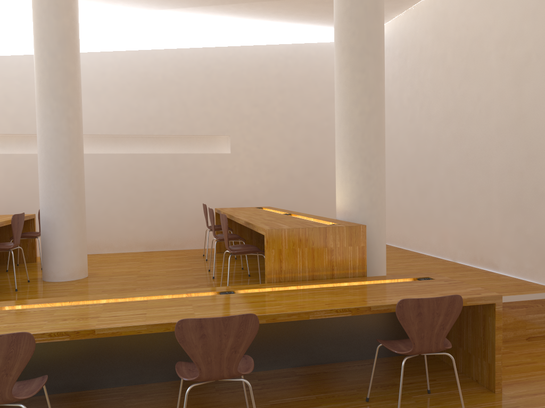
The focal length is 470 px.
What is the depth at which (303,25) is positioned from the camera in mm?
6871

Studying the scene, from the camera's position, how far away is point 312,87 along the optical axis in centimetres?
713

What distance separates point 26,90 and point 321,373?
17.7ft

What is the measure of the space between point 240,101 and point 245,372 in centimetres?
516

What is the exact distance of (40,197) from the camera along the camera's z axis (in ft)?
15.3

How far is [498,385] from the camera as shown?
2869 mm

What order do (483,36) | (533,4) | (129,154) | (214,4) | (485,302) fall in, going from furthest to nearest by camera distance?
(129,154) → (214,4) → (483,36) → (533,4) → (485,302)

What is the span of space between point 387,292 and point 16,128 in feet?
17.9

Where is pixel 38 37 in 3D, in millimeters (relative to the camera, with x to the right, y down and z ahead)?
(-2263, -1611, 4556)

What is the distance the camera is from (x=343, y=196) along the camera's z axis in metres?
4.01

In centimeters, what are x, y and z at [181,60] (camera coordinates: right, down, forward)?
(-128, -204, 668)

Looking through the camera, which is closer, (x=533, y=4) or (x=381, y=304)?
(x=381, y=304)

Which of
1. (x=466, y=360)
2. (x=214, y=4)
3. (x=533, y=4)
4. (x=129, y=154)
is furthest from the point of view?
(x=129, y=154)

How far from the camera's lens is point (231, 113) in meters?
6.87

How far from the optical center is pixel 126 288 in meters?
4.29

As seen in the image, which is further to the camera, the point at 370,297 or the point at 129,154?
the point at 129,154

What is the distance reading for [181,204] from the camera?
22.1 ft

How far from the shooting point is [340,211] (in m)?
4.04

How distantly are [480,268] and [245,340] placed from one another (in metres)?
3.57

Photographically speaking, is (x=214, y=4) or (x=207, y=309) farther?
(x=214, y=4)

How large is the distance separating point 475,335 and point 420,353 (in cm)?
74

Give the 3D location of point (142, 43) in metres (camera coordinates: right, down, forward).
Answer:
(-1.83, -2.26, 6.66)

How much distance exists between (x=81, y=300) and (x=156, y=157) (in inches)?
157
